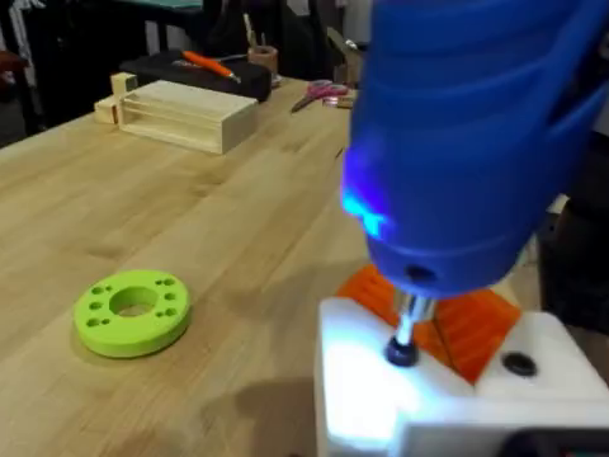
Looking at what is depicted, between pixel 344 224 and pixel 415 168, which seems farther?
pixel 344 224

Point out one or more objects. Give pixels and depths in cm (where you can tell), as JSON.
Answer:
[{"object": "pale wooden table", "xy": [23, 229], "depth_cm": 47.8}, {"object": "round bright-green disc", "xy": [131, 311], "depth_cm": 38.4}, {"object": "white angular plastic holder", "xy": [453, 389]}]

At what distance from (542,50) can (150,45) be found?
2612 mm

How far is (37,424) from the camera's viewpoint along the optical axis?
29.8cm

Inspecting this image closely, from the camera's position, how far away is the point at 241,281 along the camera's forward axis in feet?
1.426

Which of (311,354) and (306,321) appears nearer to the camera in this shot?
(311,354)

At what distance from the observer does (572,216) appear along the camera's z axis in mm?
460

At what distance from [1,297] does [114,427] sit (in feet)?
0.588

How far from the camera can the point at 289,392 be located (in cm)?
33.3

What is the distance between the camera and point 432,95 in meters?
0.099

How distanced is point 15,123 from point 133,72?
2587 mm

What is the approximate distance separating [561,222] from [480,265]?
416mm

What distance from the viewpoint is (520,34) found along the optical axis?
0.090 meters

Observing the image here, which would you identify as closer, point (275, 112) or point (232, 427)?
point (232, 427)

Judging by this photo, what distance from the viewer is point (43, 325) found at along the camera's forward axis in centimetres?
36.9

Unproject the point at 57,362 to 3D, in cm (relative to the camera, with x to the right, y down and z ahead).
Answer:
(-18.3, 10.0, 34.0)

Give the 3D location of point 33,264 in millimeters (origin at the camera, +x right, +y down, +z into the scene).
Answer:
(-256, 34, 432)

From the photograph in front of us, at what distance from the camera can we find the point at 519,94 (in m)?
0.096
